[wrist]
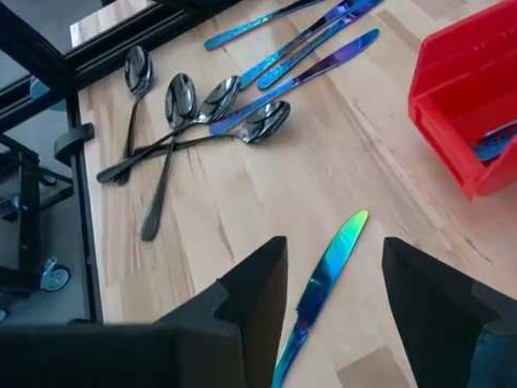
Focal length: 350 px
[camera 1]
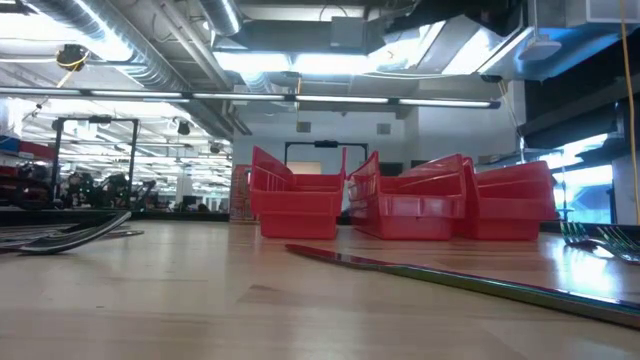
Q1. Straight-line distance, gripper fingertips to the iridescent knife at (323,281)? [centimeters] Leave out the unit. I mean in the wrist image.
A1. 19.1

